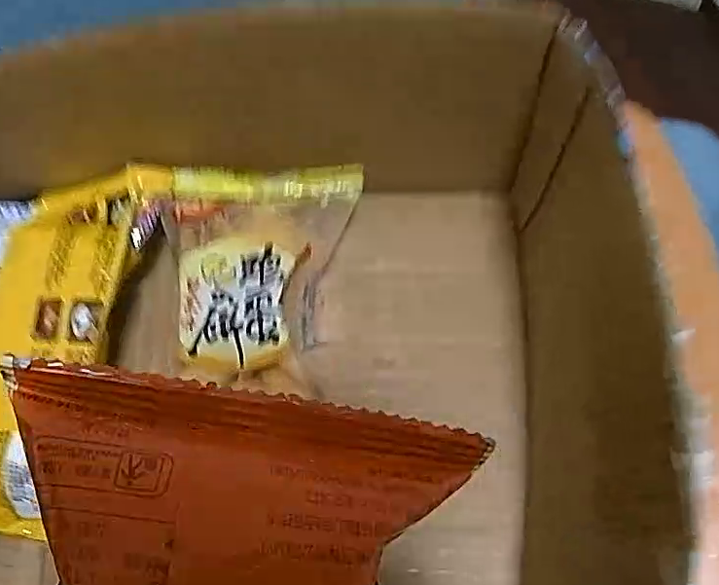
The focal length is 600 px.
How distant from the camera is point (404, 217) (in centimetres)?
24.3

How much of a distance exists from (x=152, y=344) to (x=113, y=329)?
0.018 meters

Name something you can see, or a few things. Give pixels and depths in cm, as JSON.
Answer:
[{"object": "orange packet", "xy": [222, 571], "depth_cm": 7.6}, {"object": "pale yellow bag", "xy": [246, 289], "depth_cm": 20.1}]

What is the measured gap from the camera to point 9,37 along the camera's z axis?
808 millimetres

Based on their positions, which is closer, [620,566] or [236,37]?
[620,566]

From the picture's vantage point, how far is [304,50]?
0.180 metres

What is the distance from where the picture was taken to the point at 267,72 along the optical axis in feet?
0.614

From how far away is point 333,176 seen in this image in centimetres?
23.1

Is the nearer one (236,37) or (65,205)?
(236,37)

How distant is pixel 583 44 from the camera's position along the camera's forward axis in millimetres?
161

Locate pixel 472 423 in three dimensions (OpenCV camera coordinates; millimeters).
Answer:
(43, 46, 217)

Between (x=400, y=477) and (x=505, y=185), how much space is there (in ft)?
0.573

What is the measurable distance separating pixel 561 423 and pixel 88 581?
0.158 metres

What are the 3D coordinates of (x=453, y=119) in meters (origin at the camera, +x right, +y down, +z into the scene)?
(0.035, -0.061, 0.206)

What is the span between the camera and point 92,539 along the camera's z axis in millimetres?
73

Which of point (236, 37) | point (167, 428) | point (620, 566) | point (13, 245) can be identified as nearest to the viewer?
point (167, 428)

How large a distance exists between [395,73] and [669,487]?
14.3 cm

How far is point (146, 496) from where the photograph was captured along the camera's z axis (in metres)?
0.076
